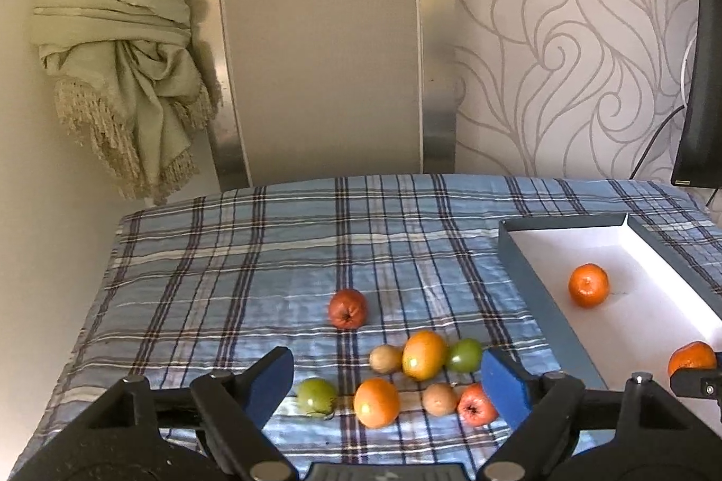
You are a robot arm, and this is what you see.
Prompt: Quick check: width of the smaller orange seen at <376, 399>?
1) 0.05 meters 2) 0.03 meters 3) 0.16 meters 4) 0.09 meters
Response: 2)

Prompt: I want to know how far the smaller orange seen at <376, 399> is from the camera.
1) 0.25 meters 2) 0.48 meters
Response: 1)

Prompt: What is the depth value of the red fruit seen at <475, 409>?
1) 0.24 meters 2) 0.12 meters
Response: 1)

